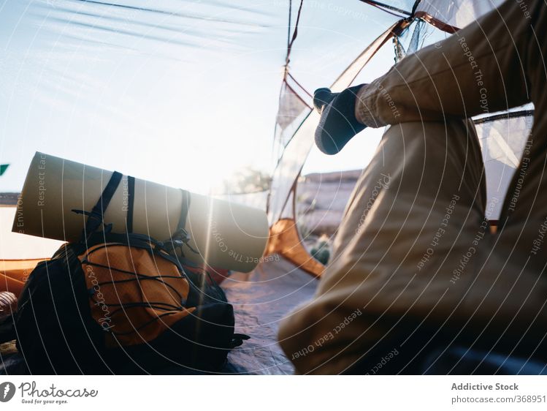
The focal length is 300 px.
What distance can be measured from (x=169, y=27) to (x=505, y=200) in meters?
0.99

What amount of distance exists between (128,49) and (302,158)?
3.20ft

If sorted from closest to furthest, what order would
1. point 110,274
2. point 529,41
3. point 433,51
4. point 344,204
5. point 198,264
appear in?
point 529,41
point 433,51
point 110,274
point 198,264
point 344,204

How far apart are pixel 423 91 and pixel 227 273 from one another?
114cm

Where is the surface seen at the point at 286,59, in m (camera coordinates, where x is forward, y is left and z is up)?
(1.34, -0.06, 0.64)

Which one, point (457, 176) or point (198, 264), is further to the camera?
point (198, 264)

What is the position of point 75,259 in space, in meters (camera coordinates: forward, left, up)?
(0.54, 0.35, -0.10)

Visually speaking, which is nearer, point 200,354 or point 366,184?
point 366,184

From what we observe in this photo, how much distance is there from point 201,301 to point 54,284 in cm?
26

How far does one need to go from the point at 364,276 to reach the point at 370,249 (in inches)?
1.0

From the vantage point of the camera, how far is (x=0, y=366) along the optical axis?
0.50m

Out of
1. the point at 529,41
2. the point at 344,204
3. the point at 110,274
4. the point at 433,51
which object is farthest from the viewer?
the point at 344,204

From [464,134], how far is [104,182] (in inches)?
27.8

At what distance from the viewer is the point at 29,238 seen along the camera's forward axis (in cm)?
93

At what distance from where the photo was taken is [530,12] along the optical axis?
252 millimetres

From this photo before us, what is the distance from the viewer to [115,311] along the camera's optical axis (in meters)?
0.51

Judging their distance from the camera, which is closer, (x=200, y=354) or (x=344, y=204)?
(x=200, y=354)

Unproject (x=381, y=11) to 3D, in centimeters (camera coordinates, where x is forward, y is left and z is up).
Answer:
(113, -40, 72)

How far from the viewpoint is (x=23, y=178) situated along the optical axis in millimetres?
585

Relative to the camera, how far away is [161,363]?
501 mm

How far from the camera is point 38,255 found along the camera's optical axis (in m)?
0.93

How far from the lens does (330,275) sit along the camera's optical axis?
0.27 metres

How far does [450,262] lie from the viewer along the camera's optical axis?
255mm
